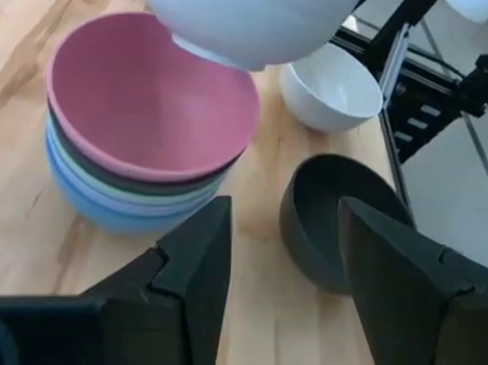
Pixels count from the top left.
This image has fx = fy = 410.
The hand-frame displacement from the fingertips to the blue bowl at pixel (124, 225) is 4 inches left, 4 inches down and 6 inches forward.
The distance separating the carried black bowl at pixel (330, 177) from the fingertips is 14 inches.
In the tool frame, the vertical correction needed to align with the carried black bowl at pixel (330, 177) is 5 inches down.
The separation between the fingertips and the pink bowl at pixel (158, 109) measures 11 inches.
